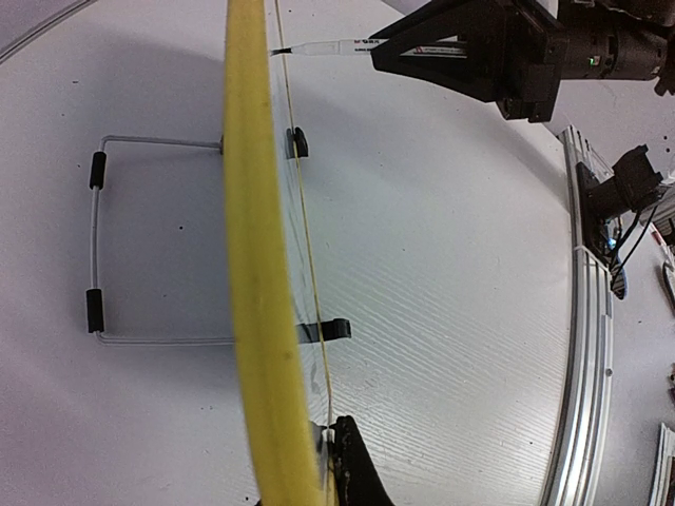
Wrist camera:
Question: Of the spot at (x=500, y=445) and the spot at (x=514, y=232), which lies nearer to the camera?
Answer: From the camera's viewpoint, the closer of the spot at (x=500, y=445) and the spot at (x=514, y=232) is the spot at (x=500, y=445).

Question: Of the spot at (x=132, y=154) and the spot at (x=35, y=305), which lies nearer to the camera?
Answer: From the camera's viewpoint, the closer of the spot at (x=132, y=154) and the spot at (x=35, y=305) is the spot at (x=35, y=305).

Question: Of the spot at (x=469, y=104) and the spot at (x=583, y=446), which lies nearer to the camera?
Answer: From the camera's viewpoint, the closer of the spot at (x=469, y=104) and the spot at (x=583, y=446) is the spot at (x=583, y=446).

